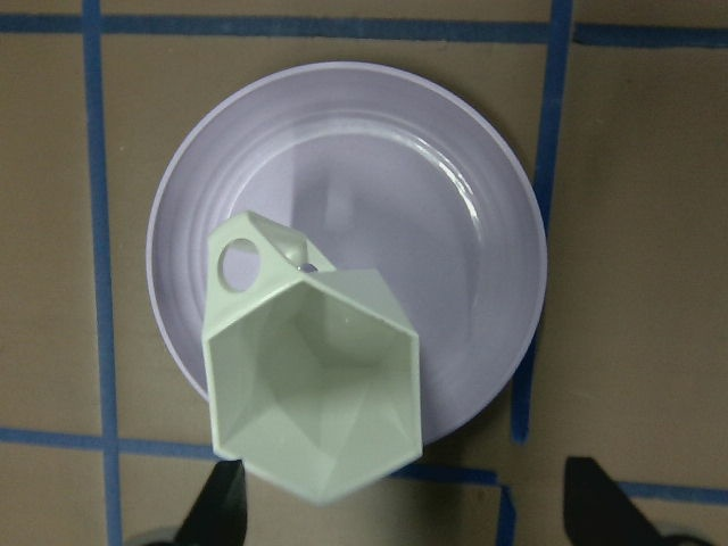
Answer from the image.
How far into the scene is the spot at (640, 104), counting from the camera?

I'd say 25.9 cm.

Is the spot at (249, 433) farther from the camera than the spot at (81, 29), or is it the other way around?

My answer is the spot at (81, 29).

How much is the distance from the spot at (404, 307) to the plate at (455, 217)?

Just about 5.5 cm.

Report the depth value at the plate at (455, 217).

27.2 cm or so.

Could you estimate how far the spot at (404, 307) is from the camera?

28.2 cm or so.

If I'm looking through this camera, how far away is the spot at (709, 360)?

It's 27.8 cm away.

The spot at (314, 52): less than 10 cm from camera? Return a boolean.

false

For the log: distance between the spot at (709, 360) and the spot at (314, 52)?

roughly 26.2 cm

